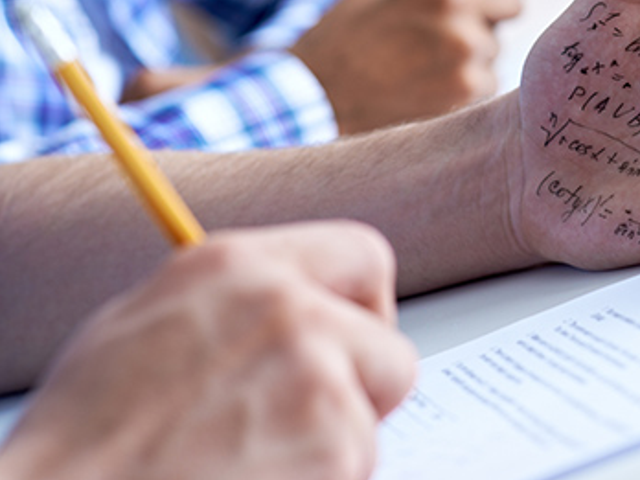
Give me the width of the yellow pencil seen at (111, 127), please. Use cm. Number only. 0.7
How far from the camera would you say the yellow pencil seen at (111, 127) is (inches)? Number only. 18.7
